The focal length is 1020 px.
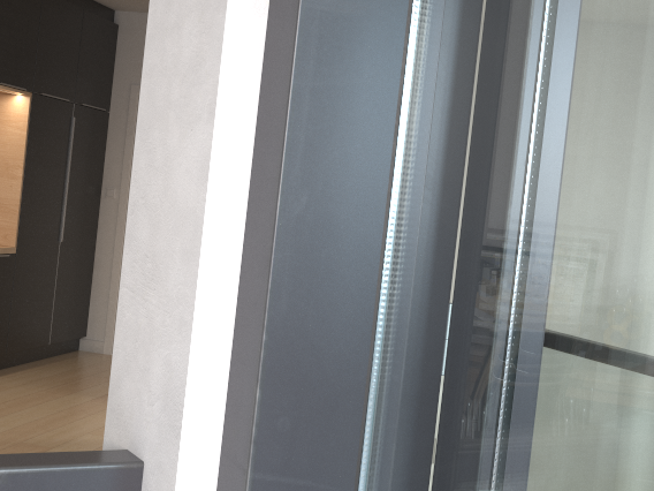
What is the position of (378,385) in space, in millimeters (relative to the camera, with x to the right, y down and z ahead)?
(50, 135, 990)

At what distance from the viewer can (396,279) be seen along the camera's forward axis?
98 cm

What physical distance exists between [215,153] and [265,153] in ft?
0.15

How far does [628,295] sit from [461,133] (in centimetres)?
24

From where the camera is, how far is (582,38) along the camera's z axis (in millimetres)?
794

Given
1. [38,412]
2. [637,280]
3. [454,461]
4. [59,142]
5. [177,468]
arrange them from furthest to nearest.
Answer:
[59,142] → [38,412] → [177,468] → [454,461] → [637,280]

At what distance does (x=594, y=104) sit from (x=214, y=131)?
36cm

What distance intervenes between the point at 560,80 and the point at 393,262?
26cm

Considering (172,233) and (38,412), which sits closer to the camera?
(172,233)

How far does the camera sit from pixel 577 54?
0.80 m

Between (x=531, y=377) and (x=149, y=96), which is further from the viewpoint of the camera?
(x=149, y=96)

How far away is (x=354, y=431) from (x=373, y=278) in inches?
5.9

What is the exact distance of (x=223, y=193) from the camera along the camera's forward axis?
96cm

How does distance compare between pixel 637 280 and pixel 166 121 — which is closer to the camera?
pixel 637 280

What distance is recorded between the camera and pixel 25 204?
696cm

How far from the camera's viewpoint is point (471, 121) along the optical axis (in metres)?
0.90

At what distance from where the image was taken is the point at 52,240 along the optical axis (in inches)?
290

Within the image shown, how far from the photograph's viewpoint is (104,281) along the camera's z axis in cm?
807

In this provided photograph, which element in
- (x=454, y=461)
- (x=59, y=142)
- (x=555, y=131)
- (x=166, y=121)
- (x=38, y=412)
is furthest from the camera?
(x=59, y=142)

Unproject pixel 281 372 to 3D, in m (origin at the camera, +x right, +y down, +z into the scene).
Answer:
(-0.04, 0.12, 0.95)

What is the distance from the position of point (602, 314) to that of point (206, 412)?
402mm

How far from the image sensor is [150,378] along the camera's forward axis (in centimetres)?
104

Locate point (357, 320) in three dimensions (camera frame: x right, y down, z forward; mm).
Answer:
(29, 73, 987)
